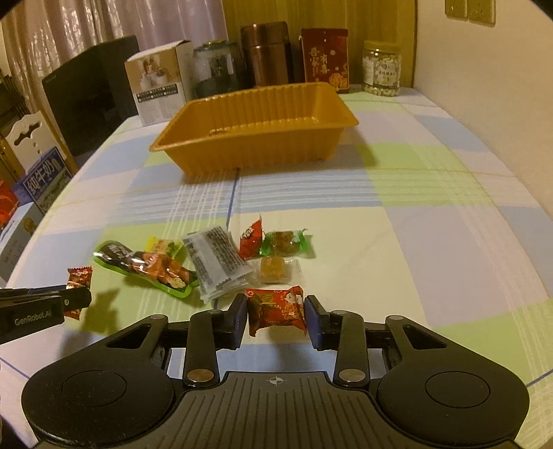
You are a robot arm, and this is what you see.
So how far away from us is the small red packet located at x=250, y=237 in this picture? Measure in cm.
22.7cm

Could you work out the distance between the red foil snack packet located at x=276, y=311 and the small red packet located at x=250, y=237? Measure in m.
0.103m

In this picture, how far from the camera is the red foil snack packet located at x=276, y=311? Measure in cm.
13.5cm

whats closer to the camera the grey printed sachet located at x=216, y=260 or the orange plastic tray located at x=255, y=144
the grey printed sachet

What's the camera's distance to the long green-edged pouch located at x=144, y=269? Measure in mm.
206mm

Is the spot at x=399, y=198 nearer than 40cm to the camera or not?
yes

